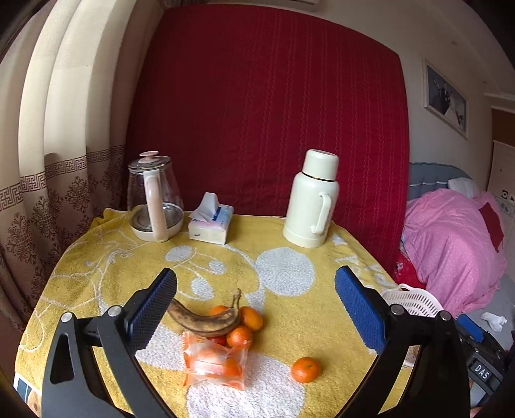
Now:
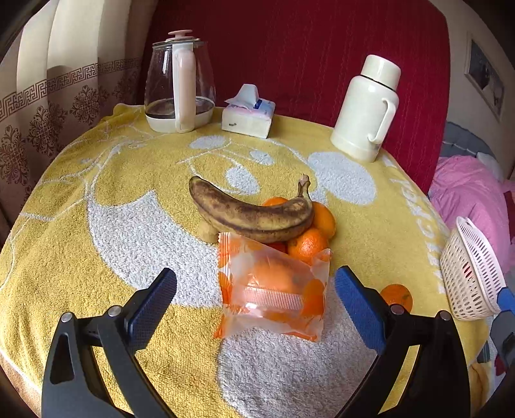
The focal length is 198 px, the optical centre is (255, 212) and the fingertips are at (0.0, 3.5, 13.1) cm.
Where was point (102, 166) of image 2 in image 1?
[103, 272]
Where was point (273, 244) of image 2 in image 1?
[214, 337]
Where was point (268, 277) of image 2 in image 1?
[206, 356]
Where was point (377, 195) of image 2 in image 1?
[315, 283]
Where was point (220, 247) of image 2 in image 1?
[184, 339]
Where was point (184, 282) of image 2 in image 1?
[167, 356]
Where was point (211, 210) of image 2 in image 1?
[177, 319]
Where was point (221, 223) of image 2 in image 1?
[183, 326]
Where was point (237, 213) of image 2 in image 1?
[191, 322]
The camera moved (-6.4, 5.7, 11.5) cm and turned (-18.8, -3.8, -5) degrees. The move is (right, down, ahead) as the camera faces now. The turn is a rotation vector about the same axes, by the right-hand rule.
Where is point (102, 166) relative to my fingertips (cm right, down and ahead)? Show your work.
In image 1: (103, 272)
Lens distortion: too large to triangulate
Depth by eye ~ 22.2 cm
Right of the camera ~ -22.5 cm
Down from the camera ~ -6.8 cm
From the fingertips = (right, down, depth) - fingertips = (-22.5, -6.8, 22.2) - (0.0, 3.5, 13.1) = (-22.5, -10.3, 9.1) cm
Between the fingers? no
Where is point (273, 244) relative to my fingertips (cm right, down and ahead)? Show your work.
In image 1: (214, 337)
Lens distortion: too large to triangulate
Depth by eye ~ 15.7 cm
Right of the camera = (x - centre x) * depth / focal length = (273 - 255) * 15.7 / 198 = 1.4 cm
Down from the camera = (y - centre y) * depth / focal length = (244 - 212) * 15.7 / 198 = 2.5 cm
From the fingertips = (right, down, depth) - fingertips = (1.4, 2.5, 15.7) - (0.0, 3.5, 13.1) = (1.4, -1.0, 2.6) cm
Between the fingers? no
